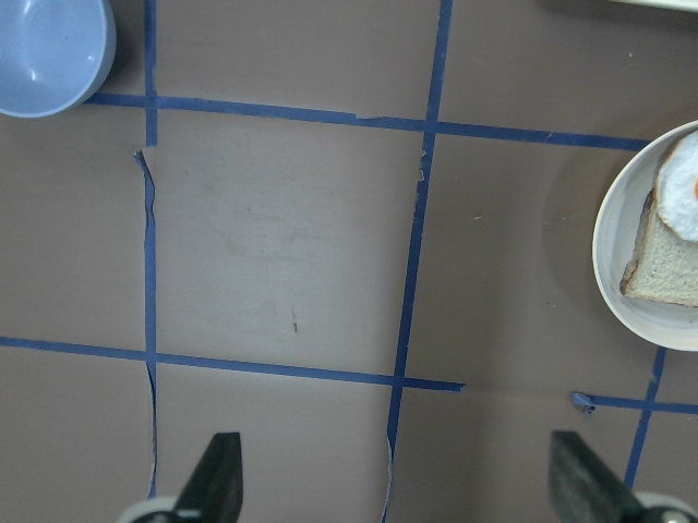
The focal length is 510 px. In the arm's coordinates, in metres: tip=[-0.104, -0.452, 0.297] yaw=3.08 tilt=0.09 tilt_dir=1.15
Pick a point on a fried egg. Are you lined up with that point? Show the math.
Fried egg: at (677, 180)
Where the gripper would land: (377, 262)
Error right in the picture: about 0.241 m
Error up in the picture: about 0.071 m
Picture right, in the arm's axes = (cos(yaw), sin(yaw)) = (cos(3.08), sin(3.08)) = (-0.998, 0.062)
Picture up, in the arm's axes = (-sin(yaw), cos(yaw)) = (-0.062, -0.998)
Move = error right * picture right + error up * picture up = 0.241 * (-0.998, 0.062) + 0.071 * (-0.062, -0.998) = (-0.245, -0.056) m
New position = tip + move = (-0.104, -0.452) + (-0.245, -0.056) = (-0.349, -0.508) m
Distance to move = sqrt((-0.245)^2 + (-0.056)^2) = 0.251 m
Lined up (within 0.02 m)? 0.251 >= 0.02, so no
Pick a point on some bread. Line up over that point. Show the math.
Bread: at (660, 272)
Where the gripper would land: (377, 262)
Error right in the picture: about 0.241 m
Error up in the picture: about -0.007 m
Picture right, in the arm's axes = (cos(yaw), sin(yaw)) = (cos(3.08), sin(3.08)) = (-0.998, 0.062)
Picture up, in the arm's axes = (-sin(yaw), cos(yaw)) = (-0.062, -0.998)
Move = error right * picture right + error up * picture up = 0.241 * (-0.998, 0.062) + (-0.007) * (-0.062, -0.998) = (-0.240, 0.022) m
New position = tip + move = (-0.104, -0.452) + (-0.240, 0.022) = (-0.344, -0.430) m
Distance to move = sqrt((-0.240)^2 + 0.022^2) = 0.241 m
Lined up to begin with (within 0.02 m)? 0.241 >= 0.02, so no
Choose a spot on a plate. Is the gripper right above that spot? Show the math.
Plate: at (668, 326)
Where the gripper would land: (377, 262)
Error right in the picture: about 0.258 m
Error up in the picture: about -0.058 m
Picture right, in the arm's axes = (cos(yaw), sin(yaw)) = (cos(3.08), sin(3.08)) = (-0.998, 0.062)
Picture up, in the arm's axes = (-sin(yaw), cos(yaw)) = (-0.062, -0.998)
Move = error right * picture right + error up * picture up = 0.258 * (-0.998, 0.062) + (-0.058) * (-0.062, -0.998) = (-0.254, 0.074) m
New position = tip + move = (-0.104, -0.452) + (-0.254, 0.074) = (-0.358, -0.378) m
Distance to move = sqrt((-0.254)^2 + 0.074^2) = 0.265 m
Lined up (within 0.02 m)? 0.265 >= 0.02, so no
